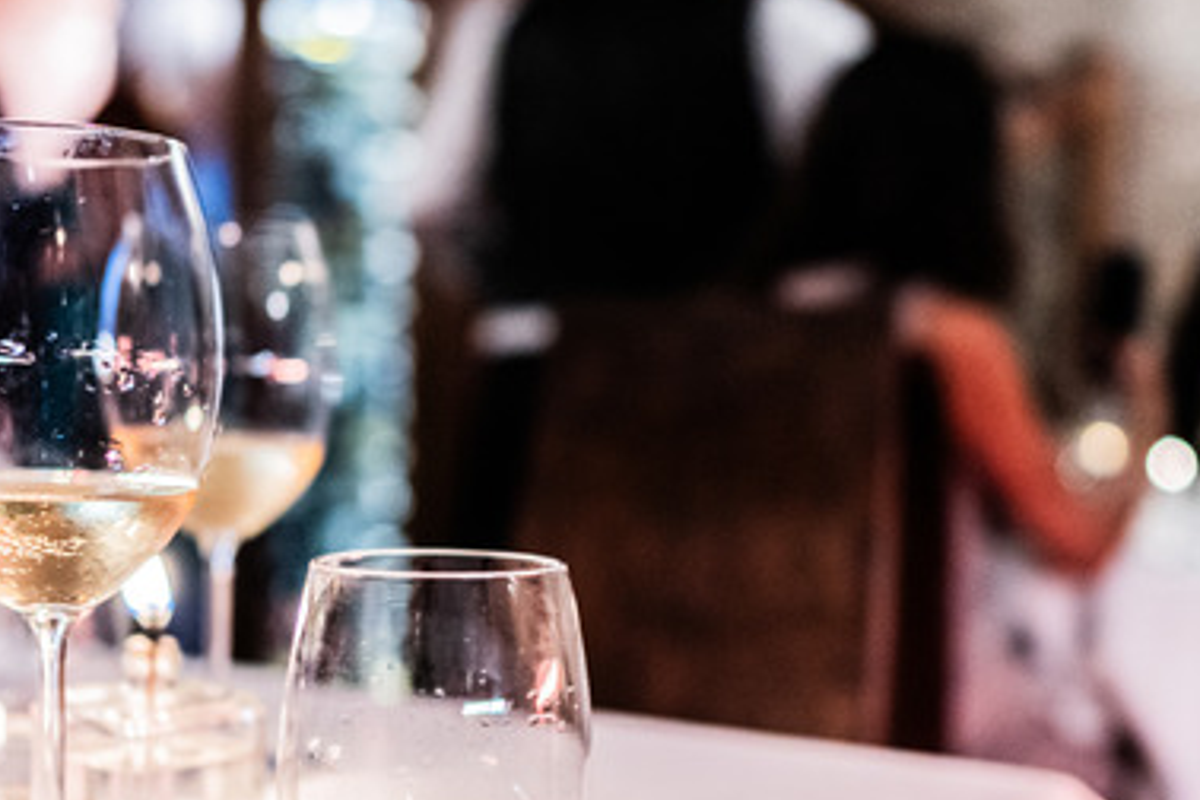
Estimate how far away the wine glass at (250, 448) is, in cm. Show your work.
Endpoints: (271, 217), (223, 679)
Actual size ≈ 24.9 cm
Size in pixels = √((271 - 223)² + (679 - 217)²) = 464 px
Focal length ≈ 1650 px
Depth = focal length × actual size / size in pixels = 1650 × 24.9 / 464 = 88.5 cm
